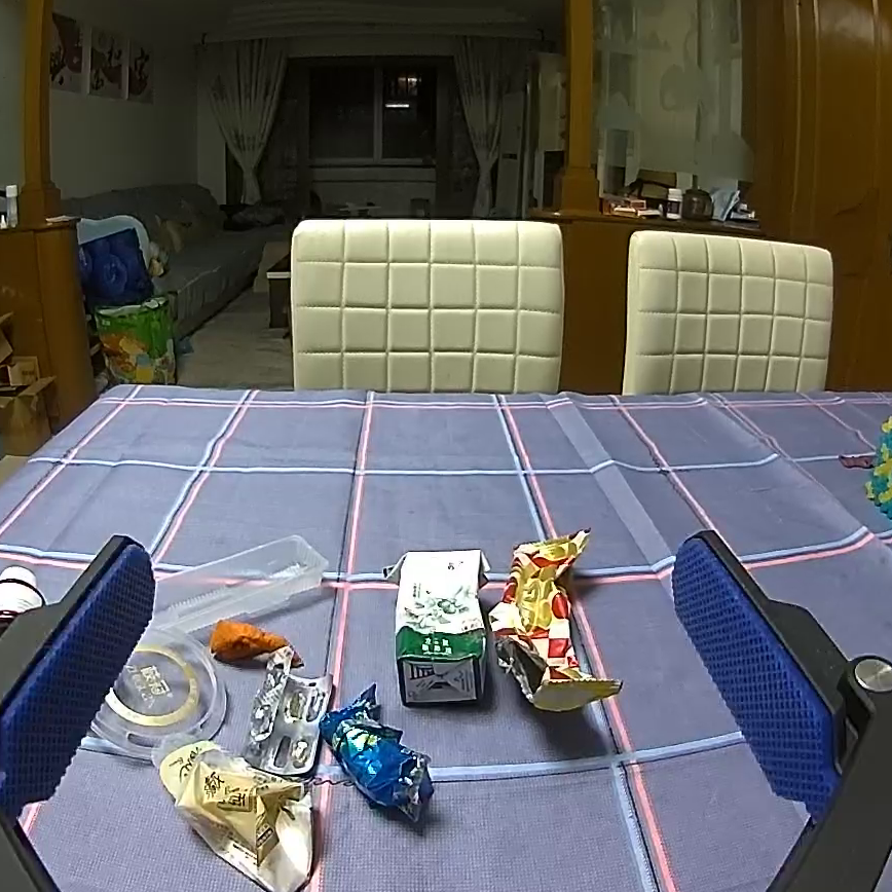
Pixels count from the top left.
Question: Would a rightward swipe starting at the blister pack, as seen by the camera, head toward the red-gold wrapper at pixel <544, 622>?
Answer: yes

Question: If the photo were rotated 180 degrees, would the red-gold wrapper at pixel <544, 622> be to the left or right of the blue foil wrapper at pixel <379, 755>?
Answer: left

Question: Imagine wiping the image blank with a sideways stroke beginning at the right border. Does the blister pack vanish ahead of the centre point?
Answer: no

